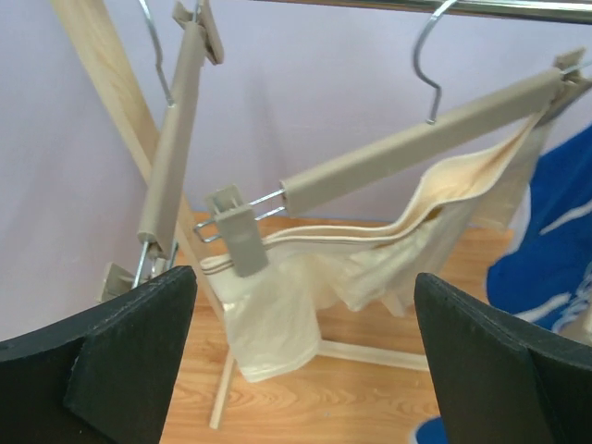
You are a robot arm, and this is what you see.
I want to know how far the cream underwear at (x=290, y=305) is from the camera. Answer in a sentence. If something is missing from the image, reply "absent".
That's 320 mm.

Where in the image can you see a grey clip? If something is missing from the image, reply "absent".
(x=243, y=239)

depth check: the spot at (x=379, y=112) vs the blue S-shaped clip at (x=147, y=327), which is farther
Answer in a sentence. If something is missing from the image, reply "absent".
absent

